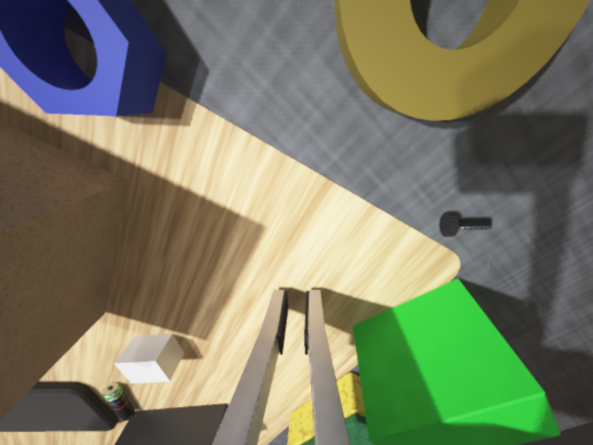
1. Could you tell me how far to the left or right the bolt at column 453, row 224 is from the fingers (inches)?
right: 3 inches
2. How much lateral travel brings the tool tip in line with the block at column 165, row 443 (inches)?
left: 4 inches
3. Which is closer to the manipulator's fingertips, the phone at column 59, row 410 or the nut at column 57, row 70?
the nut
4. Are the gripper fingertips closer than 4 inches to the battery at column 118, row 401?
no
